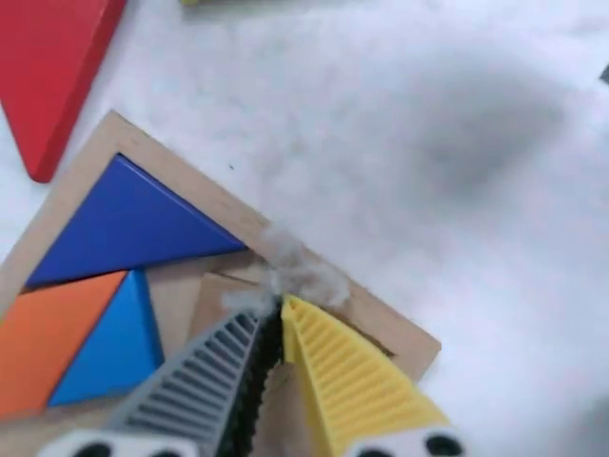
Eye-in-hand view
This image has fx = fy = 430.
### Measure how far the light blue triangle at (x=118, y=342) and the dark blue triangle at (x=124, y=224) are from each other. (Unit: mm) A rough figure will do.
35

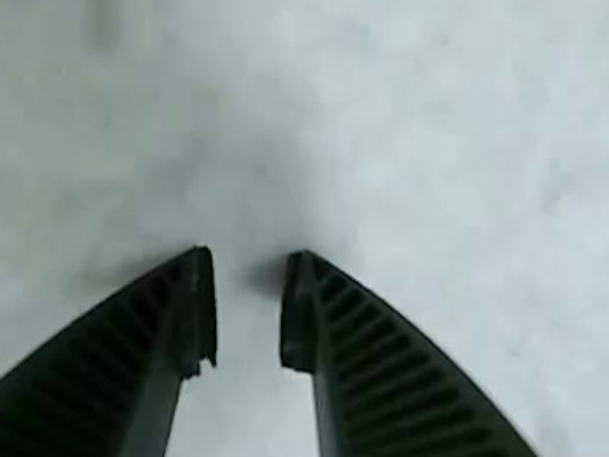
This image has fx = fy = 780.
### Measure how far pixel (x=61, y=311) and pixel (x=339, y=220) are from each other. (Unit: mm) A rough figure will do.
46

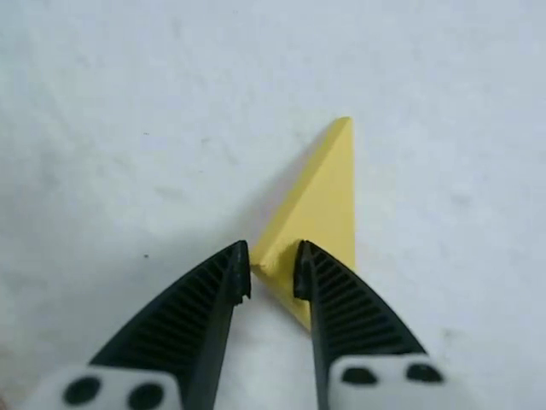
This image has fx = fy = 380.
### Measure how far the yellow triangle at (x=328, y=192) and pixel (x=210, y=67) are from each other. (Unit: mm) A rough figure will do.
69

